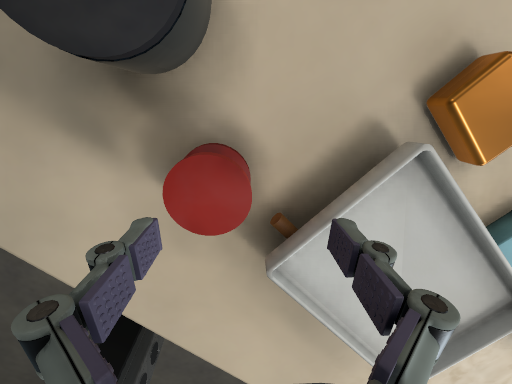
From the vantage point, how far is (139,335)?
67.0 cm

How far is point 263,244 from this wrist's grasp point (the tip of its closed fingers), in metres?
0.119

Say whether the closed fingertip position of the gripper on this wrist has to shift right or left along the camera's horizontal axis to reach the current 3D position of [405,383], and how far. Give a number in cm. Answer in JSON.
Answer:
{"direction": "right", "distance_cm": 4.7}

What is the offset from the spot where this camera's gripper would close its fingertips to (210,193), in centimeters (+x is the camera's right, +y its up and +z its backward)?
(-3.0, 2.5, -3.2)

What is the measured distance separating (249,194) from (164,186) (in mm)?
65

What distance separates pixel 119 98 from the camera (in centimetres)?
18.6

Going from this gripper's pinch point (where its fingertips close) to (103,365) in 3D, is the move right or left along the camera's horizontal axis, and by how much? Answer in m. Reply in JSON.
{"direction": "left", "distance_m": 0.034}

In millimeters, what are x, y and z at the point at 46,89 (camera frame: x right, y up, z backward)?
(-175, 86, -181)

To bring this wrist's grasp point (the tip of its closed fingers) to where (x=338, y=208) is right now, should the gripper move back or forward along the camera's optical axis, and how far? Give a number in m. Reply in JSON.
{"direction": "forward", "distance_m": 0.055}

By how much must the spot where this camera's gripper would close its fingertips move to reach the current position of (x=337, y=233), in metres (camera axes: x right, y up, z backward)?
(0.054, 0.001, 0.009)

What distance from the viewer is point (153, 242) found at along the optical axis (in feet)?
0.409

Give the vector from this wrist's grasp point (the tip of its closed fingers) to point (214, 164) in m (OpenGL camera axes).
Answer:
(-0.025, 0.046, -0.023)

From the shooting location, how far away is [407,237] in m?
0.223

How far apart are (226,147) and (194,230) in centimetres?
7.9

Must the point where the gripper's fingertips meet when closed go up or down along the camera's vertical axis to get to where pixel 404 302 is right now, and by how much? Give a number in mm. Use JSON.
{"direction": "down", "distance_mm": 19}

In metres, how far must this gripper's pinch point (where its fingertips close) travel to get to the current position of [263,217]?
0.101

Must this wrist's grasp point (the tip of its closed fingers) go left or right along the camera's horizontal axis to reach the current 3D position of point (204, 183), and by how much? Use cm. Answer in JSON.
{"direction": "left", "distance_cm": 3.4}

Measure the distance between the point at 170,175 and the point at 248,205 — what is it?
64mm

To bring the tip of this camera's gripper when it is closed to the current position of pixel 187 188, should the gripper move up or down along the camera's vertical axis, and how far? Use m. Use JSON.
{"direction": "up", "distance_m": 0.028}

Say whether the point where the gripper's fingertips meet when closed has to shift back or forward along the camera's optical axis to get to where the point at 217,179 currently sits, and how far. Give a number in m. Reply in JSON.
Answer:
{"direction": "forward", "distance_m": 0.028}
